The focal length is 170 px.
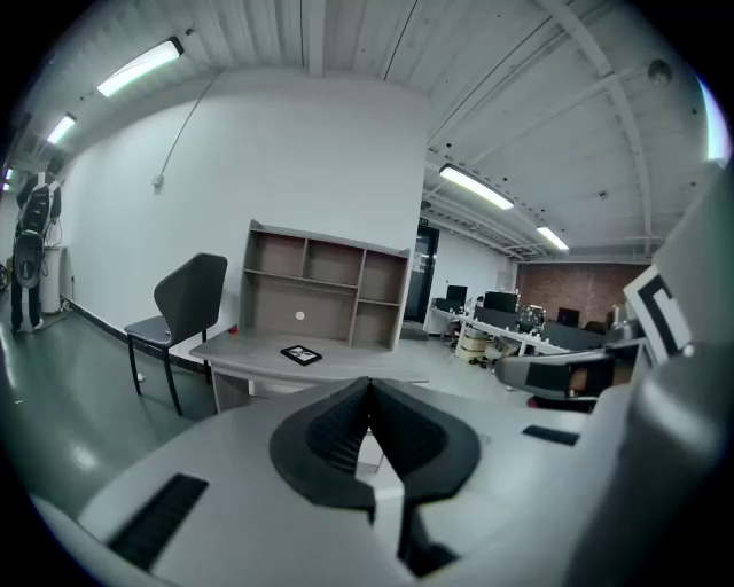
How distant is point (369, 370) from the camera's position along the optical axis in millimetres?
716

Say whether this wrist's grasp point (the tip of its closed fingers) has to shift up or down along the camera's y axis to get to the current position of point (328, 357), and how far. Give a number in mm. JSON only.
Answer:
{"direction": "down", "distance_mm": 246}

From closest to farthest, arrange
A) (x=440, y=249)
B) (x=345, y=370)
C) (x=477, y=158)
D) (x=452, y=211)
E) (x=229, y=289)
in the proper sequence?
1. (x=345, y=370)
2. (x=229, y=289)
3. (x=477, y=158)
4. (x=452, y=211)
5. (x=440, y=249)

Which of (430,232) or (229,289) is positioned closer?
(229,289)

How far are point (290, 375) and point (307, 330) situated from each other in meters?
0.446

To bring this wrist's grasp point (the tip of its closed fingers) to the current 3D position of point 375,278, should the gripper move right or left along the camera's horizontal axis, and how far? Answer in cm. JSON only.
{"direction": "right", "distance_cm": 4.9}

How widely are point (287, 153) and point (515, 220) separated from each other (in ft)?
13.692

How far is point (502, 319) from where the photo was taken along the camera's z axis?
2.169 meters

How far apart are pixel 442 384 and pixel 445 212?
3.411 meters

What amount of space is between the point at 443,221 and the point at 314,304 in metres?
3.811

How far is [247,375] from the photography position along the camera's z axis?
0.545 metres

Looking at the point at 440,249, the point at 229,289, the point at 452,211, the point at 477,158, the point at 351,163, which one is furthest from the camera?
the point at 440,249

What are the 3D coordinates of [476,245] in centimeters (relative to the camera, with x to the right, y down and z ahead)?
(294.4, -127.2, 410.1)

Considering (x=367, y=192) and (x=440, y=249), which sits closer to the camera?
(x=367, y=192)

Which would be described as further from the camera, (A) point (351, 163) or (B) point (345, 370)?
(A) point (351, 163)

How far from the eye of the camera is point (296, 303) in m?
0.976

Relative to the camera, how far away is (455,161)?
189.7cm

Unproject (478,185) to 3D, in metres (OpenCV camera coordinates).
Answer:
(1.344, -1.298, 1.661)

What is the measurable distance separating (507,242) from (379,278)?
4.929m

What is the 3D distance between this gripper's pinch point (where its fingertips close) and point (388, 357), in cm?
83.5

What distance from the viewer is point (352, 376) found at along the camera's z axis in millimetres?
644

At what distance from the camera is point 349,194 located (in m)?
0.983

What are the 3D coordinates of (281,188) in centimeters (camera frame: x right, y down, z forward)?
(-51.3, -63.6, 89.5)

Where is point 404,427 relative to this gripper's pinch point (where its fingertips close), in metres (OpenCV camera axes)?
(0.011, 0.012, -0.038)

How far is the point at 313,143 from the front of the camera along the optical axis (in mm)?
901

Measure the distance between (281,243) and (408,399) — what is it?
104.9 centimetres

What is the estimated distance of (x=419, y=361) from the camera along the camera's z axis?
2655mm
